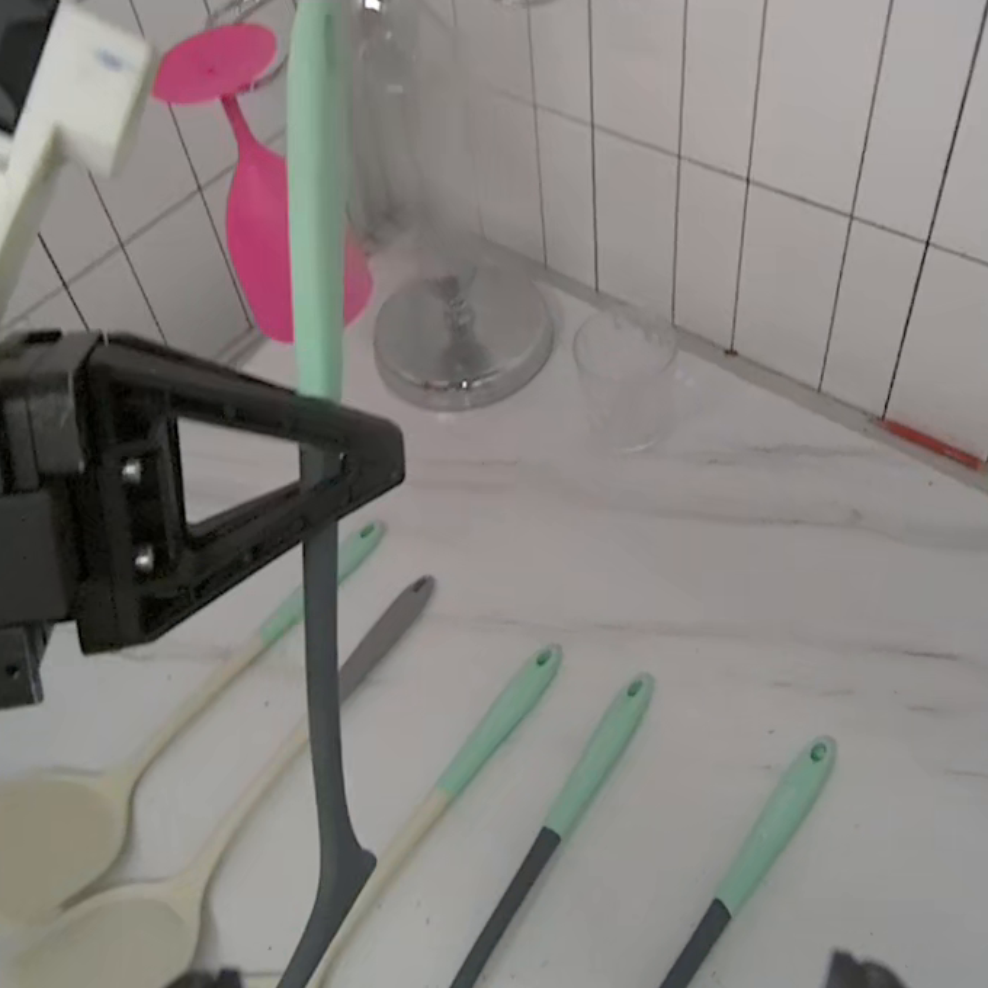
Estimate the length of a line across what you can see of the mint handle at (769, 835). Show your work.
Real size: about 10.9 cm
Endpoints: (725, 907), (830, 738)
Apparent size = sqrt((830 - 725)^2 + (907 - 738)^2) = 199 px
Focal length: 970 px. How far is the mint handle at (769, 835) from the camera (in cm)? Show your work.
Depth = focal length * real size / apparent size = 970 * 10.9 / 199 = 53.1 cm
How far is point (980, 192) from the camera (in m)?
0.582
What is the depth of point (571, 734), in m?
0.585
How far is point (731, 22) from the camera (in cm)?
62.2
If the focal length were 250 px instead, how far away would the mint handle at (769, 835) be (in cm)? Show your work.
Depth = focal length * real size / apparent size = 250 * 10.9 / 199 = 13.7 cm
